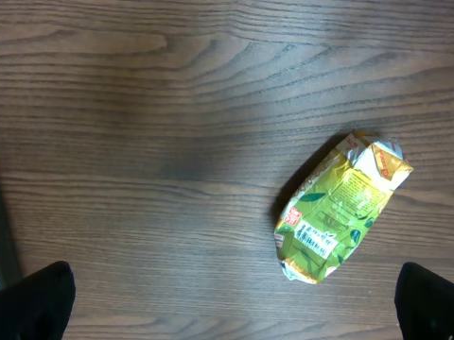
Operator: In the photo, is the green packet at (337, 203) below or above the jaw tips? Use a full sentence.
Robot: In the photo, the green packet at (337, 203) is above the jaw tips.
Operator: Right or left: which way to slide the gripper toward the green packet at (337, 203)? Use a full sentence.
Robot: From the hand's current position, the green packet at (337, 203) is to the right.
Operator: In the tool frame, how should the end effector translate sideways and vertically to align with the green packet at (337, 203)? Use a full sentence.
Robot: The gripper should go 0.085 metres to the right and 0.059 metres down.
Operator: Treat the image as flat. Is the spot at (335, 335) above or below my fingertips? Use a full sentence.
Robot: The spot at (335, 335) appears below the fingertips in the image.
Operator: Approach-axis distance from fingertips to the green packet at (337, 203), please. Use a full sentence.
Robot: Along where the gripper points, the separation between its tips and the green packet at (337, 203) is 0.138 metres.
